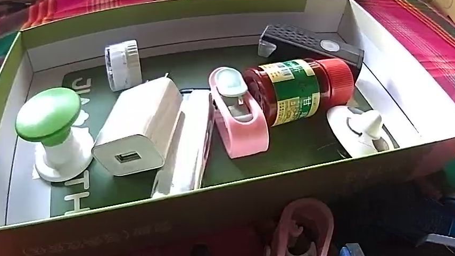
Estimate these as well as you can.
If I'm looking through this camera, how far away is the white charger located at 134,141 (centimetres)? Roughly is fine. 12 cm from the camera.
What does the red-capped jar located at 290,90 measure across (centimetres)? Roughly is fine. I'd estimate 3 cm.
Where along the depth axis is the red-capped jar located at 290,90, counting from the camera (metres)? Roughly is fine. 0.15 m from the camera.
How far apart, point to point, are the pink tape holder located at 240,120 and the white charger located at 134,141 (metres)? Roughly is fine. Somewhere around 0.05 m.
